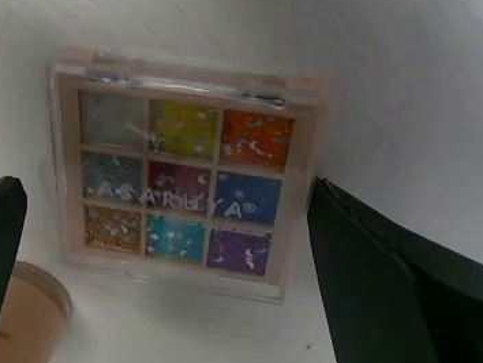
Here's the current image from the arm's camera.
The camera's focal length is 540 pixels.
Were the palette and the tan bottle at column 37, row 306 swapped, would the camera then see the tan bottle at column 37, row 306 to the right or left of the palette?
1: right
2: left
=> 1
With columns numbered from the left edge, is the column shift that would bring the tan bottle at column 37, row 306 to the centre negative or positive?
1: negative
2: positive
=> 2
